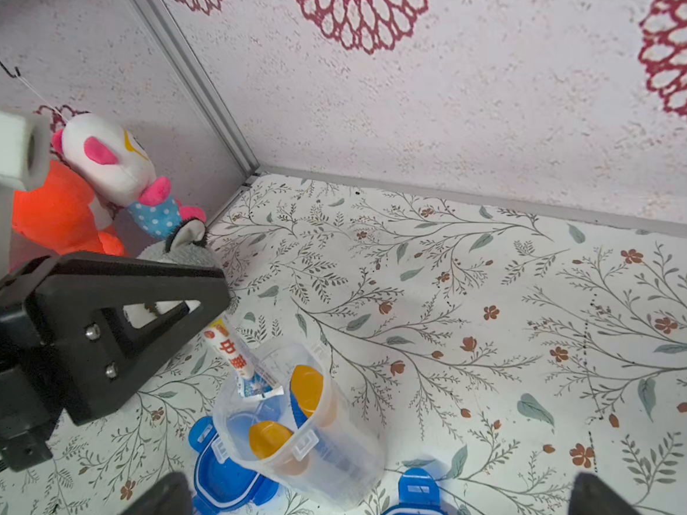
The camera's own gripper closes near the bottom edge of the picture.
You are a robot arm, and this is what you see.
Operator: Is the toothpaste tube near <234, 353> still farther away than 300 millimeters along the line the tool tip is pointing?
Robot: Nope
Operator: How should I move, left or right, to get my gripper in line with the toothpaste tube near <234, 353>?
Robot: Left
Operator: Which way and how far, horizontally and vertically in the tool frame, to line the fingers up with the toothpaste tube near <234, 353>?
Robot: 96 millimeters to the left; 65 millimeters down
